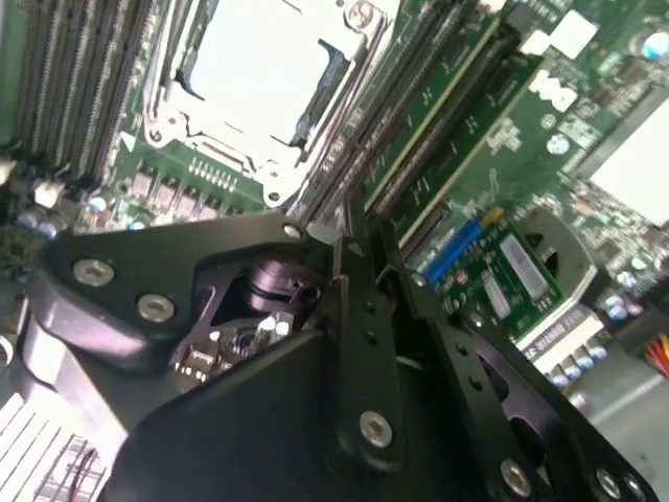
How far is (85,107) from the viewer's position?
16.8 centimetres

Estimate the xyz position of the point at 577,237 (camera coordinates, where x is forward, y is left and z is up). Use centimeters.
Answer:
(14.1, -8.4, 0.3)

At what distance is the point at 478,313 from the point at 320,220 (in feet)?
0.298

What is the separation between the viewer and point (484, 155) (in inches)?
6.98

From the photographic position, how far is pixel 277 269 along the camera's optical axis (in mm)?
111

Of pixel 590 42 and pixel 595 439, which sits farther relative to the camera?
pixel 590 42

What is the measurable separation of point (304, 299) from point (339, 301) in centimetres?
2.4

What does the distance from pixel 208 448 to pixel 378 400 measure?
0.029 meters

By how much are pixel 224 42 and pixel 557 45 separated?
0.124 meters

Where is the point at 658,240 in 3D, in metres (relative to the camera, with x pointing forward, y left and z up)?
(0.197, -0.157, 0.004)

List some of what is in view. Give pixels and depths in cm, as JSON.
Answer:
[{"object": "slim green strip", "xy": [465, 152], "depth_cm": 15.0}, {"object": "processor socket", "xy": [252, 74], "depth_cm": 15.5}]

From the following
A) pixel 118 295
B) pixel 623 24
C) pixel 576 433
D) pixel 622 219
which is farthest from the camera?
pixel 622 219

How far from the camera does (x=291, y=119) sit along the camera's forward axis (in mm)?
165

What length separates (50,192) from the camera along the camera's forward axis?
0.173 m

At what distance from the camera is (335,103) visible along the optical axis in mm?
163

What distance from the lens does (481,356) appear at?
114mm

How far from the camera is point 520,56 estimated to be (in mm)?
141

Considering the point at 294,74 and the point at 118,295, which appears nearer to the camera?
the point at 118,295
